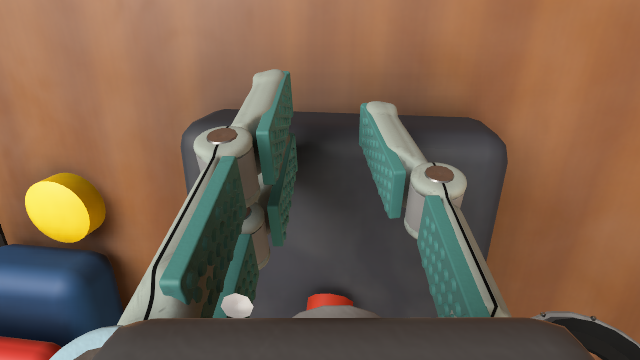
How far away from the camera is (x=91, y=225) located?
0.234 meters

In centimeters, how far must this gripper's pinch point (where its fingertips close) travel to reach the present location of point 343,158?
2.5

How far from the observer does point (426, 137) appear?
153 millimetres

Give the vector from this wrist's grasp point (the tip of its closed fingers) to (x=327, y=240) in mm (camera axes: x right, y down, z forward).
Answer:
(-1, 42, 40)

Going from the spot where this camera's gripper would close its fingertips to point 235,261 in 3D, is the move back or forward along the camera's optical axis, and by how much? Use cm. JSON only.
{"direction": "back", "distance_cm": 3.8}

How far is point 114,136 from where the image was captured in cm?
22.2

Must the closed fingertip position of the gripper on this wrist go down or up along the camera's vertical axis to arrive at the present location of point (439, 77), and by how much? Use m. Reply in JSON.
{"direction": "up", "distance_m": 0.040}

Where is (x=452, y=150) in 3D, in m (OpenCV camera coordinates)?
(0.055, -0.012, 0.150)

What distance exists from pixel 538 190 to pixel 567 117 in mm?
41

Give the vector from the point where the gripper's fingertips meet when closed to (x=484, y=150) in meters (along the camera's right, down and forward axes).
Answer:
(0.063, 0.001, 0.016)

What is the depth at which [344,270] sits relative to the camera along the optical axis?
0.581 ft

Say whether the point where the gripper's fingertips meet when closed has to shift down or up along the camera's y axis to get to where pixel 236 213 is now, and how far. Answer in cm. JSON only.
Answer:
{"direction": "down", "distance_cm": 2.1}

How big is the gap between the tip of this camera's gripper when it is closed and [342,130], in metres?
0.028

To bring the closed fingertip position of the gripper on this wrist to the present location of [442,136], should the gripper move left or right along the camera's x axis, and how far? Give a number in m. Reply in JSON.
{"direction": "right", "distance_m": 0.048}

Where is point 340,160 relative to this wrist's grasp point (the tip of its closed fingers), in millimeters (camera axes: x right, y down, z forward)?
(5, 4, 24)

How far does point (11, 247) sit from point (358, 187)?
24.9 cm

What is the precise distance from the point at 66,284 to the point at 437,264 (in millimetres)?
233

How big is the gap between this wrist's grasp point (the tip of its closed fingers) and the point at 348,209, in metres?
0.042

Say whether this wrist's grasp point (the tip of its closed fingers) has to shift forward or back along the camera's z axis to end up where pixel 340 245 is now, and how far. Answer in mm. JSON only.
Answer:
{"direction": "forward", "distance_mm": 40}

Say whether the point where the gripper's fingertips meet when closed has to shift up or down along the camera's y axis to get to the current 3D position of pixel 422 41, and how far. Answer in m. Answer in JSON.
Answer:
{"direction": "up", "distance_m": 0.056}
